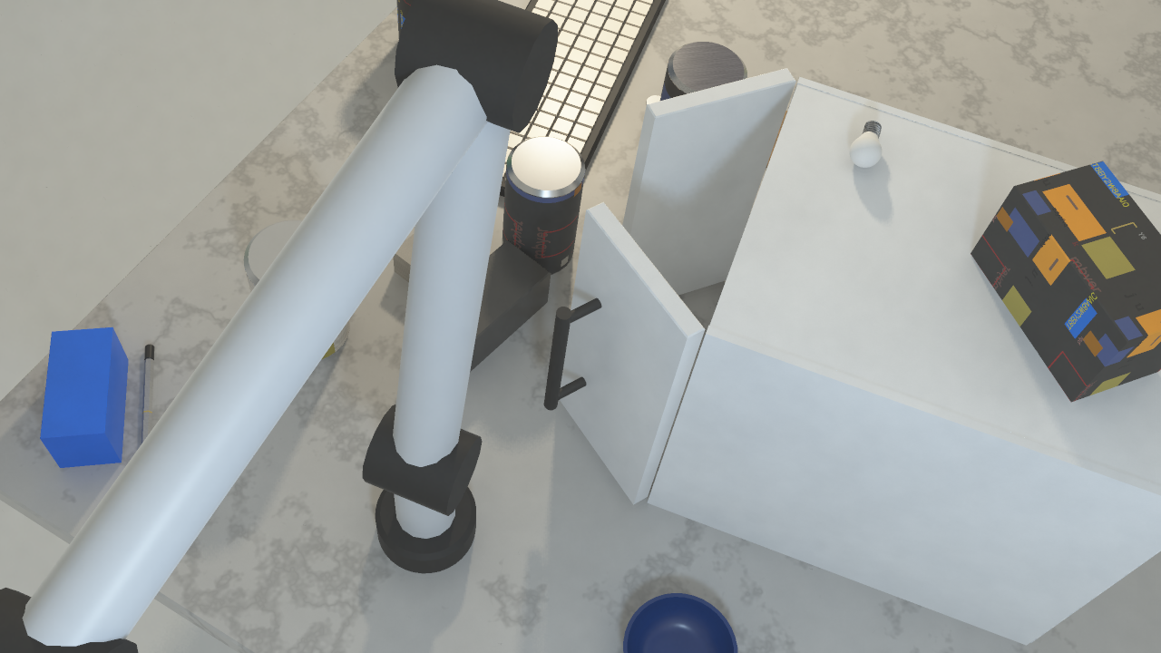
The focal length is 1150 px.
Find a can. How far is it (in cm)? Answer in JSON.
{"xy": [543, 199], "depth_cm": 94.5}
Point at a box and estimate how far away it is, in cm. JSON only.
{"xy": [1079, 277], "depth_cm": 67.3}
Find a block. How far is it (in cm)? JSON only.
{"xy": [85, 397], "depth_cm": 88.1}
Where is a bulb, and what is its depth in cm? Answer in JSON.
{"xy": [867, 146], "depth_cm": 78.2}
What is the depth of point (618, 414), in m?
0.870
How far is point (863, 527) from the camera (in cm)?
84.0
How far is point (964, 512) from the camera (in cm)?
77.5
